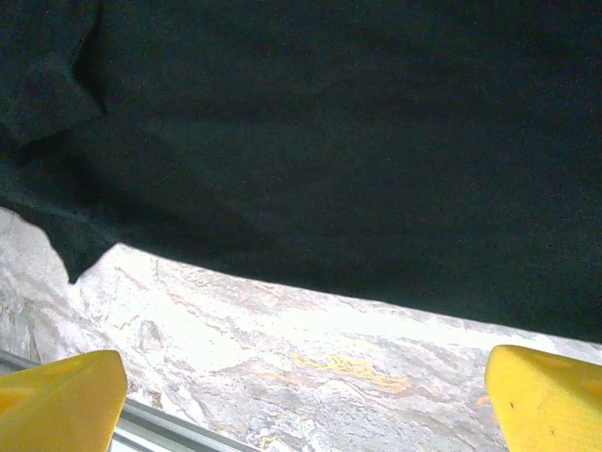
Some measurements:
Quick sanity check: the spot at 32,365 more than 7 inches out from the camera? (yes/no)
Yes.
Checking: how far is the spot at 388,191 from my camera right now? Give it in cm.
19.4 centimeters.
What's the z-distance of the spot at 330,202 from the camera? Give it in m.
0.212 meters.
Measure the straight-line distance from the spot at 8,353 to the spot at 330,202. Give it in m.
0.514 meters.
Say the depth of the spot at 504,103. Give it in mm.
161 millimeters.
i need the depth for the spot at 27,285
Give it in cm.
41.9 centimeters.
